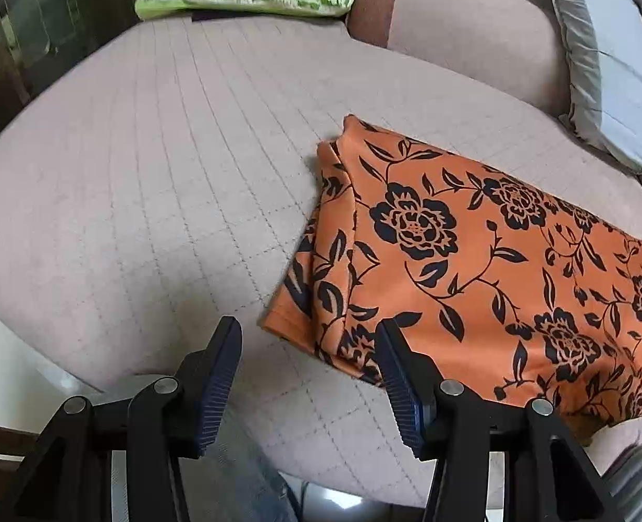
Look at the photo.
(1) Quick one: point <426, 52> nearer the lens than point <106, 304>? Write 1 for yes and 0 for no.
Solution: 0
(2) Tell me the distance from the viewpoint to point <383, 159>. (in inches)
Solution: 10.6 inches
(3) distance from camera to point <52, 389>, in inches?
Solution: 6.8 inches
(4) what is distance between point <383, 159> and point <52, 389>
(in inches)
Solution: 13.4 inches
(5) Please give distance of point <470, 181> from point <106, 304>. (in inches)
Solution: 13.2 inches
(6) If you measured straight from point <205, 71> to point <426, 52> with a ruler, what would you get, in inches?
Solution: 18.1 inches
(7) What's the distance to point <470, 181> from the camera position, in inches?
Solution: 10.6 inches
(8) How far off is point <429, 373> from whoever took this picture, in inches?
Solution: 3.4 inches
